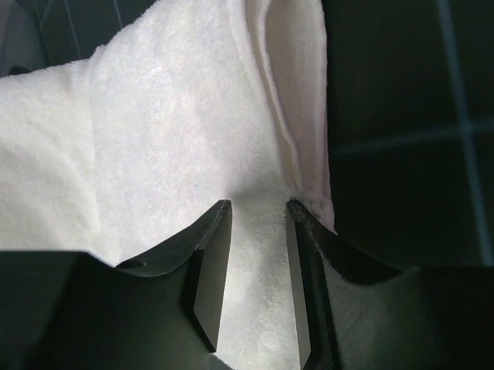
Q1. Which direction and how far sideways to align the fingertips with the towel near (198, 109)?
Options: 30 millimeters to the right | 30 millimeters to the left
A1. 30 millimeters to the left

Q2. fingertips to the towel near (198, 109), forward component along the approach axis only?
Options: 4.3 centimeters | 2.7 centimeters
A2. 4.3 centimeters

